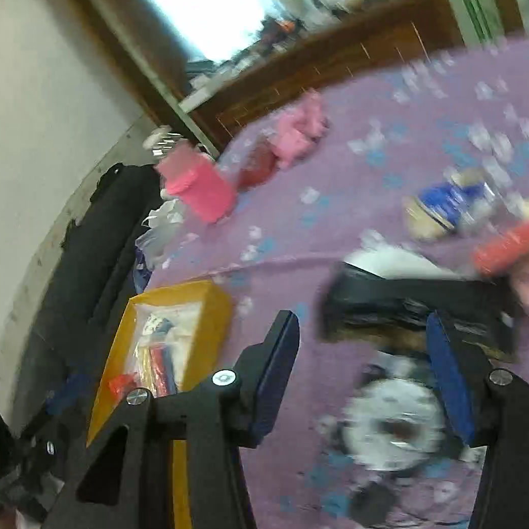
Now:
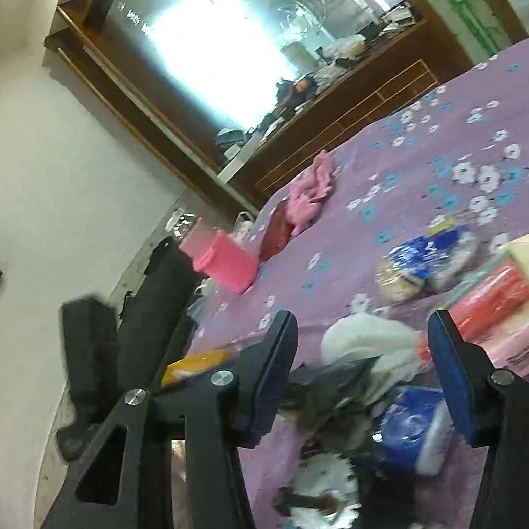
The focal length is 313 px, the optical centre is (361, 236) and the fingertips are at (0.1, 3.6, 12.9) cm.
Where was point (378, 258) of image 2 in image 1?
[390, 200]
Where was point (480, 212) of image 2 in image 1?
[495, 174]
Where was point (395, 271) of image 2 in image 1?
[424, 212]
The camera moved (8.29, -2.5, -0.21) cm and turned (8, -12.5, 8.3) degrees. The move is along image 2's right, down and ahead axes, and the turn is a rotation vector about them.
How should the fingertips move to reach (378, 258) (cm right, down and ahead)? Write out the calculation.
In image 1: (390, 200)
Lens distortion: small
Corrected for the turn = (390, 200) rotated by (-8, 12.5, -8.3) degrees = (458, 234)
Parallax in x = 458 - 378 = 80 px
Pixels from centre = 458 - 361 = 97 px
Depth = (focal length × move right - pixels from centre × move ahead) / parallax = (313 × 8.29 - 97 × (-0.21)) / 80 = (2594.77 - (-20.37)) / 80 = 2615.14 / 80 = 32.7 cm
Right of the camera = (x - centre x) × depth / focal length = (378 - 361) × 32.7 / 313 = 1.8 cm
Down from the camera = (y - centre y) × depth / focal length = (258 - 236) × 32.7 / 313 = 2.3 cm
From the fingertips = (right, down, depth) - fingertips = (1.8, 2.3, 32.7) - (0.1, 3.6, 12.9) = (1.7, -1.3, 19.8) cm
Between the fingers? no
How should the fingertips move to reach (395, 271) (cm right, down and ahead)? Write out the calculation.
In image 1: (424, 212)
Lens distortion: small
Corrected for the turn = (424, 212) rotated by (-8, 12.5, -8.3) degrees = (498, 241)
Parallax in x = 498 - 395 = 103 px
Pixels from centre = 498 - 361 = 137 px
Depth = (focal length × move right - pixels from centre × move ahead) / parallax = (313 × 8.29 - 137 × (-0.21)) / 103 = (2594.77 - (-28.77)) / 103 = 2623.54 / 103 = 25.5 cm
Right of the camera = (x - centre x) × depth / focal length = (395 - 361) × 25.5 / 313 = 2.8 cm
Down from the camera = (y - centre y) × depth / focal length = (271 - 236) × 25.5 / 313 = 2.9 cm
From the fingertips = (right, down, depth) - fingertips = (2.8, 2.9, 25.5) - (0.1, 3.6, 12.9) = (2.7, -0.7, 12.6) cm
Between the fingers? no
